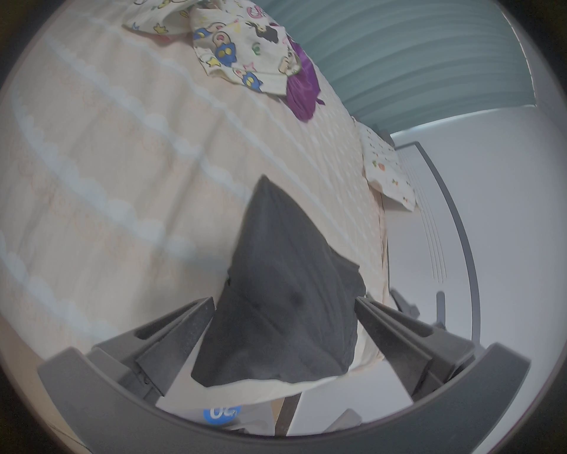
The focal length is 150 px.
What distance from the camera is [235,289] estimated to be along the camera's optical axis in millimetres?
126

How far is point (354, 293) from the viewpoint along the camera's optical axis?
276 millimetres

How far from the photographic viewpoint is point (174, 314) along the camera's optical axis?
62mm

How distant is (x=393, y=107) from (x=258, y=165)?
171.2 cm

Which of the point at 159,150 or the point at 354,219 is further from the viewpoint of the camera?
the point at 354,219

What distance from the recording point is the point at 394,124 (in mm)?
1144

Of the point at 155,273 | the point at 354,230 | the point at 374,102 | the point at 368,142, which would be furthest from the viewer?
the point at 374,102

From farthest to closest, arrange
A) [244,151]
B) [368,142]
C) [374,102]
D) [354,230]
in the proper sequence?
[374,102] → [368,142] → [354,230] → [244,151]

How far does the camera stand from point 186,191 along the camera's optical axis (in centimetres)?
11.2

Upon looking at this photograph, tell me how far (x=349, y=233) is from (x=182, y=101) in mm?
395

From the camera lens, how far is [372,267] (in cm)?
50.8

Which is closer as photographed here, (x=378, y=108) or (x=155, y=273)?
(x=155, y=273)

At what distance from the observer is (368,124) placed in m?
1.261

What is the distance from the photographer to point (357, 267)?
0.303 m

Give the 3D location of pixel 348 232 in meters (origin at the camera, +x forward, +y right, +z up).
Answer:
(0.362, 0.163, -0.012)

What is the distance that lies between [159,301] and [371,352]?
65.3 cm

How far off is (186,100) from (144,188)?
0.350 feet

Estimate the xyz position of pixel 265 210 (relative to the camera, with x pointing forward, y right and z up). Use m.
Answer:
(0.155, -0.018, 0.017)

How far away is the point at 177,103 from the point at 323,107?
524 mm

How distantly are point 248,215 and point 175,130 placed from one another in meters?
0.108

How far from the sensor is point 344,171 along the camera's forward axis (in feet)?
1.437

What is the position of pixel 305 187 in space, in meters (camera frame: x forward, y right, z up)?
(0.246, 0.037, 0.065)

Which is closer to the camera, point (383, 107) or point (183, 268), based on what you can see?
point (183, 268)
